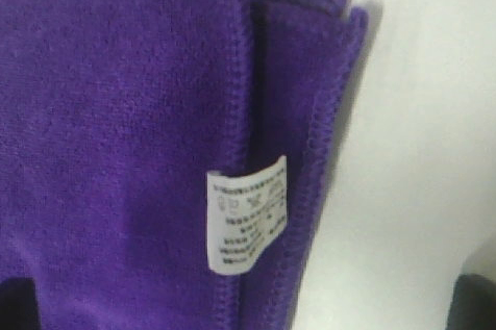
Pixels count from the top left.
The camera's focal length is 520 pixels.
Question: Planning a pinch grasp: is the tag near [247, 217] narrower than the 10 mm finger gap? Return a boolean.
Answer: false

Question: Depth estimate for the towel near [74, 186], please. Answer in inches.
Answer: 6.4 in

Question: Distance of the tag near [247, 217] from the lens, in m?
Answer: 0.127 m

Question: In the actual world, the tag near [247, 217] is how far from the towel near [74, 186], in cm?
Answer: 6.4 cm

